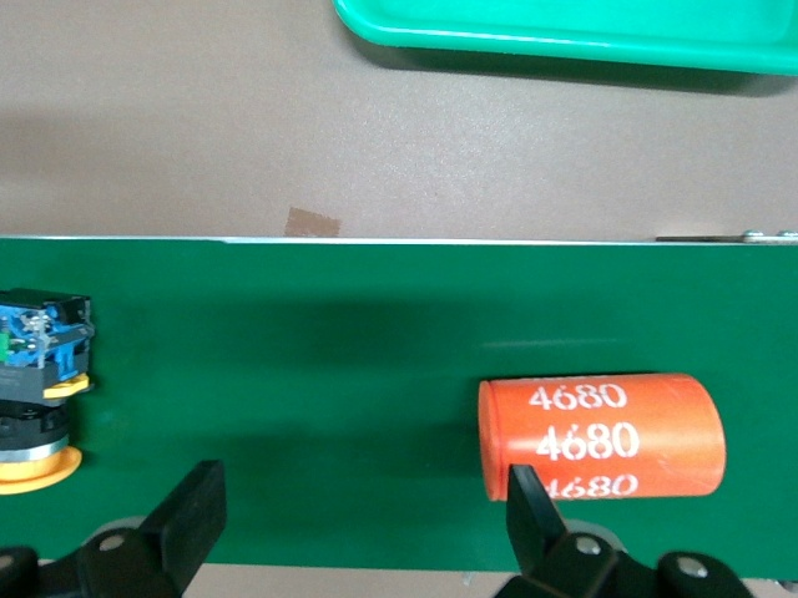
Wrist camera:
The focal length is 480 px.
**which way in the cam pic up or down so the jaws face the green tray at pixel x=322, y=368**
Up

**Is the pointing axis of your fingers within 4.1 centimetres of the orange cylinder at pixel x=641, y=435? True or false?**
False

**Along the approach vector, what's the offset from the TCP to the green tray at pixel x=322, y=368? Measure in cm.**
Approximately 4.5 centimetres

**How much approach distance remains between the fingertips and the orange cylinder? Measure in cm.**
Approximately 0.6 centimetres

**In this picture, the green tray at pixel x=322, y=368 is left of the gripper or right?**
Left

